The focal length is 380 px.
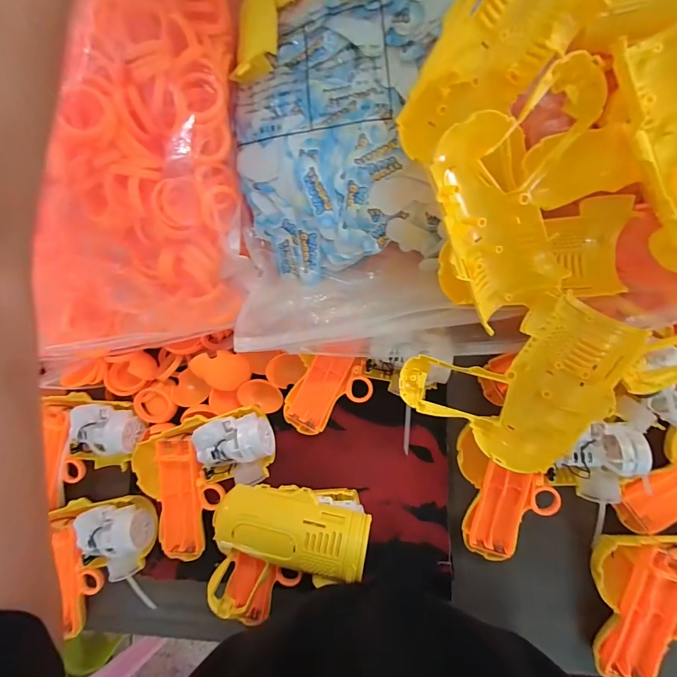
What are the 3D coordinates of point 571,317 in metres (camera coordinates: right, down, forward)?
(0.173, -0.016, 0.283)

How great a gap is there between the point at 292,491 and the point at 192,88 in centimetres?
32.0

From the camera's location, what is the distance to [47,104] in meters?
0.164

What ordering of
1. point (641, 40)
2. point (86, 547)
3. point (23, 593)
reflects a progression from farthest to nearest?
point (86, 547)
point (641, 40)
point (23, 593)

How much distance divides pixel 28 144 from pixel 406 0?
252 millimetres

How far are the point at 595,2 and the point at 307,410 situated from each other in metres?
0.339

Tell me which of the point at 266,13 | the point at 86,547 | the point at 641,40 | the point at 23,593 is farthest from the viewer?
the point at 86,547

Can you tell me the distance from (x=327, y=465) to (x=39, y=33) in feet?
1.102

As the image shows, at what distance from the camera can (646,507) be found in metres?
0.303

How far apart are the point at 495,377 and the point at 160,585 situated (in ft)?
1.258

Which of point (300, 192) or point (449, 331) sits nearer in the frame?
point (300, 192)

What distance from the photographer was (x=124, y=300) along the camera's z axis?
33.9 centimetres

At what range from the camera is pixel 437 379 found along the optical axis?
12.65 inches

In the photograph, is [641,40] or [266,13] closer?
[641,40]

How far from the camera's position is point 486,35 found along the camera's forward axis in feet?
0.785

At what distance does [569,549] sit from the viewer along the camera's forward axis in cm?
32.9

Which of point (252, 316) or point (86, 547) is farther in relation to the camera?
point (86, 547)

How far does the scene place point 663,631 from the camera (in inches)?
11.60

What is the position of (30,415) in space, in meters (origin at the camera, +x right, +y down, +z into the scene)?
(-0.128, 0.032, 0.158)

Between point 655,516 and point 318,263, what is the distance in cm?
33.6

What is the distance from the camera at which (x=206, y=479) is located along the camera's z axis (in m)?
0.354

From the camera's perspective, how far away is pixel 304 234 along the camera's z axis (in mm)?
301

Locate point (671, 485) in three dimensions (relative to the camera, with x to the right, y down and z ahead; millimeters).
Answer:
(265, 117, 304)
